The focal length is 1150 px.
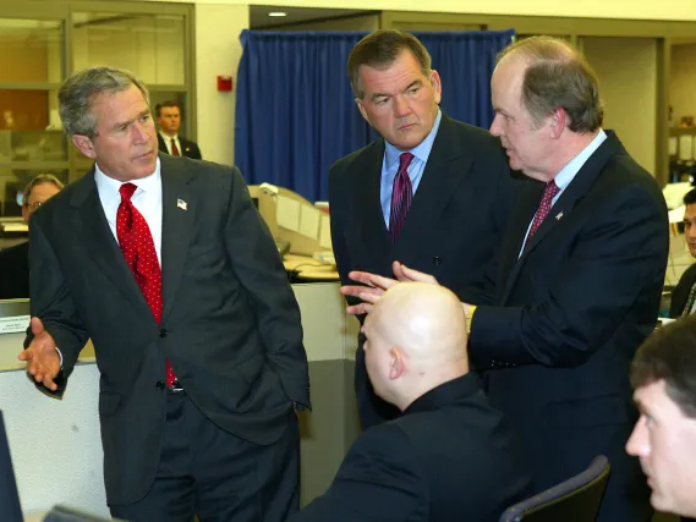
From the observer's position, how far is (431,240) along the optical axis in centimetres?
303

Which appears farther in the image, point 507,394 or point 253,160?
point 253,160

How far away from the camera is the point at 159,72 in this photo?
10548 millimetres

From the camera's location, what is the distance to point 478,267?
3021 millimetres

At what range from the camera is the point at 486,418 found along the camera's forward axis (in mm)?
2015

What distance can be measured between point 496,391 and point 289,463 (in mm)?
618

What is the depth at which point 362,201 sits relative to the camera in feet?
10.4

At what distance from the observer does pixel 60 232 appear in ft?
9.40

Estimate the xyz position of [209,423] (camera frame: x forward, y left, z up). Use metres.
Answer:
(2.82, 0.34, -0.40)

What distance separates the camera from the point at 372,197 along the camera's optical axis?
3.14m

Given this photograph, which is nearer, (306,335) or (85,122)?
(85,122)

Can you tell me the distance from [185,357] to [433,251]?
2.34 feet

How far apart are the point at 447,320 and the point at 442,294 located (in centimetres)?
6

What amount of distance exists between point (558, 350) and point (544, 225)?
0.28m

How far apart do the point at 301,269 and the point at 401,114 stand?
4022mm

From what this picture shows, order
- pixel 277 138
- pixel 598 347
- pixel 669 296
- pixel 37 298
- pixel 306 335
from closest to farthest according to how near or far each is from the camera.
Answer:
1. pixel 598 347
2. pixel 37 298
3. pixel 306 335
4. pixel 669 296
5. pixel 277 138

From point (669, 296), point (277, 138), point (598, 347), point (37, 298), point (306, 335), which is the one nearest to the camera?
point (598, 347)

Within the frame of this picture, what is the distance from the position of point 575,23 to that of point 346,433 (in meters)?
8.43

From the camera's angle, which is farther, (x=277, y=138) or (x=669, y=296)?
(x=277, y=138)

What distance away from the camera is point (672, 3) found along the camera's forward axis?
12029mm

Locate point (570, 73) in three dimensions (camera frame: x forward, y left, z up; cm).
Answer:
(247, -48, 40)

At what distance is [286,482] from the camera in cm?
294

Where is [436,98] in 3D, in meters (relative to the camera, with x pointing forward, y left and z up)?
(3.17, -0.24, 0.45)
